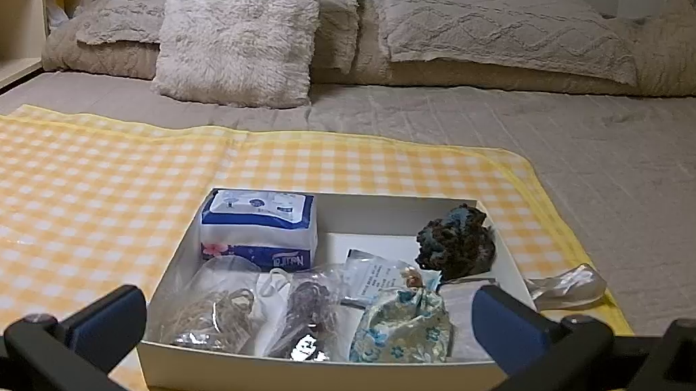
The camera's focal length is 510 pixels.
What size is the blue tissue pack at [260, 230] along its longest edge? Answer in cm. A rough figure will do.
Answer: around 12 cm
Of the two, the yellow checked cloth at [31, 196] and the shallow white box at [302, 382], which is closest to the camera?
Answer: the shallow white box
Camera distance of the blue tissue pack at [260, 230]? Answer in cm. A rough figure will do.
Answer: around 50 cm
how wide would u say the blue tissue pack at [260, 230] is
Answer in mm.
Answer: around 79 mm
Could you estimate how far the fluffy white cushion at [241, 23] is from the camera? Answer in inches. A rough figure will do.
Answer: around 40 in
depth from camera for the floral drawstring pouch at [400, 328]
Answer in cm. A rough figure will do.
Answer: around 37 cm
